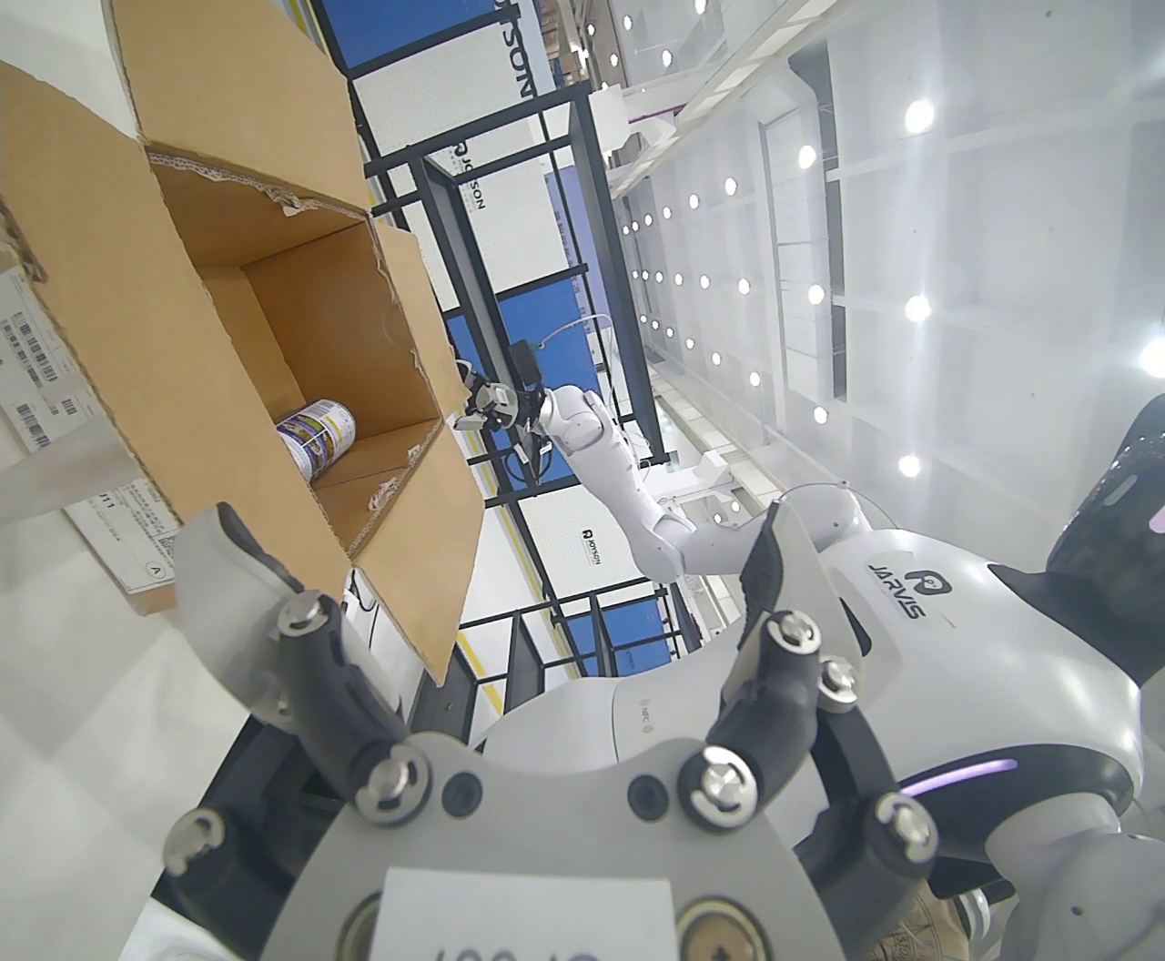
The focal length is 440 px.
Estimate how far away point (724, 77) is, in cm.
400.6
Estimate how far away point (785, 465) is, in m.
5.580
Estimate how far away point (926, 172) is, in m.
3.346
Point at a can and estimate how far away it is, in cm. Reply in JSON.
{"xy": [317, 439], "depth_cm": 41.5}
